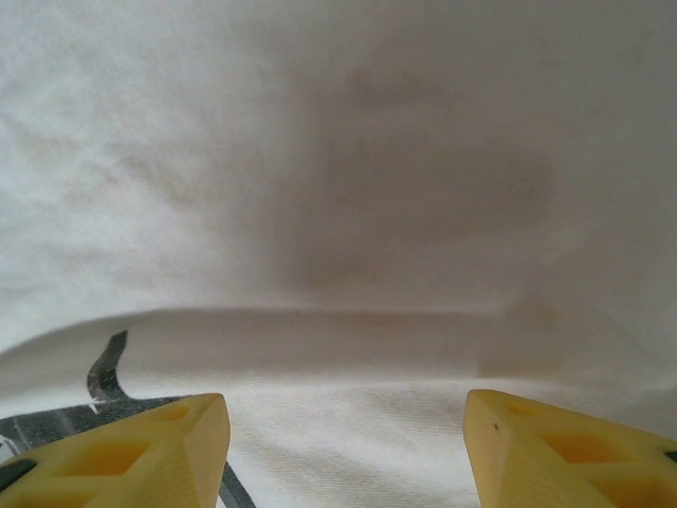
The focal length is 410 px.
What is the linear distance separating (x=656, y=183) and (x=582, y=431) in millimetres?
58

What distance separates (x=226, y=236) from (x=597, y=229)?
98 mm

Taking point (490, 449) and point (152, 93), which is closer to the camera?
point (490, 449)

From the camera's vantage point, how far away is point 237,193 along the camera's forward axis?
12.0 centimetres

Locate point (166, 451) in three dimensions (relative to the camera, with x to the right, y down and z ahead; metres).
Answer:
(-0.028, 0.032, 0.066)

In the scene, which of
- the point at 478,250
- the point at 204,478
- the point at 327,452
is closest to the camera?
the point at 204,478

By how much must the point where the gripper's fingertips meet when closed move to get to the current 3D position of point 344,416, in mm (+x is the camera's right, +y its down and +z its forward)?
(0, 12, 27)

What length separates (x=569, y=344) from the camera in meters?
0.10

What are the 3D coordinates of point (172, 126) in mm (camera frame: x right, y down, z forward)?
(-51, -38, 123)

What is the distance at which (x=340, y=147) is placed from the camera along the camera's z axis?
0.11 m

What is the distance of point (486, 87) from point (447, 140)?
0.01 metres

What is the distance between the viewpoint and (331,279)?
0.380 feet

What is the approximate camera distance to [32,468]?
0.202 feet

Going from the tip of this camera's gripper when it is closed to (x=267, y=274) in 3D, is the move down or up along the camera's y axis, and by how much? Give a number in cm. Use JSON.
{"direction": "up", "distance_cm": 2.9}

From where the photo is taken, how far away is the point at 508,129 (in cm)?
9.8

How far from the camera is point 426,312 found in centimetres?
11.0

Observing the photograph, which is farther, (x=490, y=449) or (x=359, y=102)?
(x=359, y=102)

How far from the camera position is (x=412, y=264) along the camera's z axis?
0.11 metres

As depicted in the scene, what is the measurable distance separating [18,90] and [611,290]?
188 mm

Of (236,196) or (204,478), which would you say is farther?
(236,196)

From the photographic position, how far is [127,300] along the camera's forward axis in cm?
13.7

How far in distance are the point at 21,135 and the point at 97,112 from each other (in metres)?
0.03

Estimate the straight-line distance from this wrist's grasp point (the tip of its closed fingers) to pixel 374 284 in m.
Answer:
0.03

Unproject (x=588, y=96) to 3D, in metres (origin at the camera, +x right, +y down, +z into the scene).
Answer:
(0.056, -0.035, 0.092)

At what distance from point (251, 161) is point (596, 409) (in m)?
0.11

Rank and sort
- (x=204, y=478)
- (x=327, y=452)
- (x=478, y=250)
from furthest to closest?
1. (x=327, y=452)
2. (x=478, y=250)
3. (x=204, y=478)

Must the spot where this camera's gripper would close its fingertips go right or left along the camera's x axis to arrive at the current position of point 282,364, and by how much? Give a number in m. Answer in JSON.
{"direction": "left", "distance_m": 0.018}
